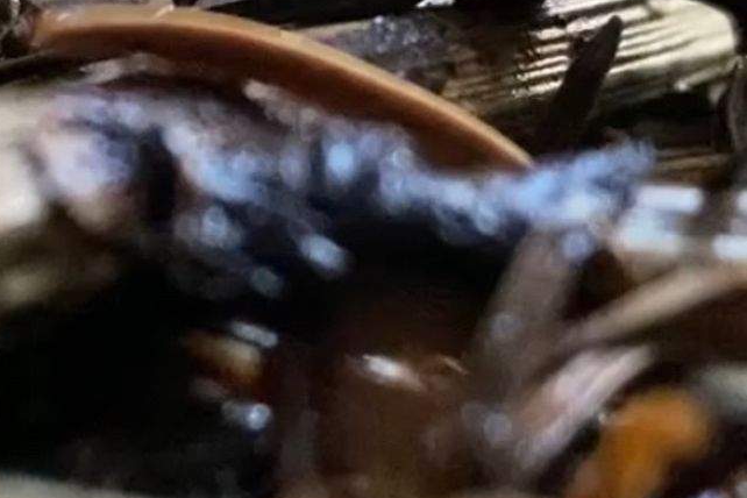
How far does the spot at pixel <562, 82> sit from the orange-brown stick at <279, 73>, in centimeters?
about 1.4 centimeters

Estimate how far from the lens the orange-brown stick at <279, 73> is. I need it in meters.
about 0.084 meters

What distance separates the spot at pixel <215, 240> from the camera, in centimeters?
about 7.3 centimeters

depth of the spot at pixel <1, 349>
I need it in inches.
about 2.8 inches

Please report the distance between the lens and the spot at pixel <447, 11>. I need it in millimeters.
about 98 millimeters

